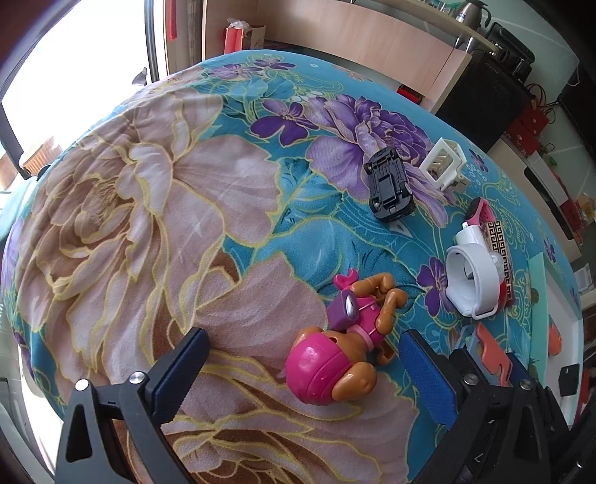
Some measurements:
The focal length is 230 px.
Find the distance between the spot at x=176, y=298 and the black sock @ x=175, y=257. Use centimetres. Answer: I don't see a black sock.
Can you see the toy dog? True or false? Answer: true
